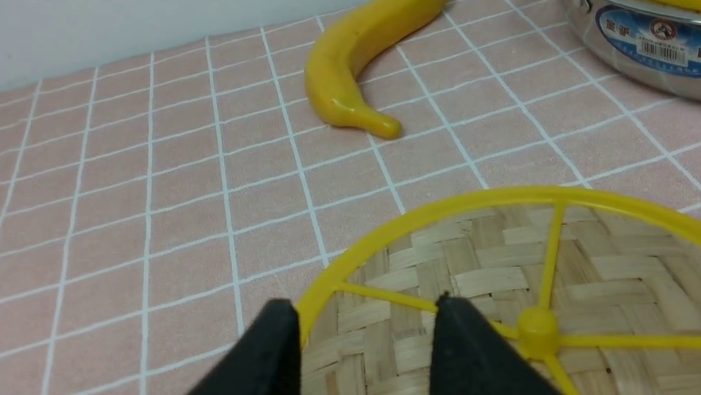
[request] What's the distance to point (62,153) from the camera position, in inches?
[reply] 18.1in
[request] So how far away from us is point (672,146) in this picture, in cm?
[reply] 35.1cm
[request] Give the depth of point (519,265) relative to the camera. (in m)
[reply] 0.279m
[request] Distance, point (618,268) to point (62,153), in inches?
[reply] 14.4in
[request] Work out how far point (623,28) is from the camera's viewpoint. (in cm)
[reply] 35.3cm
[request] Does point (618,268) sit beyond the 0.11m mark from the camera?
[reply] Yes
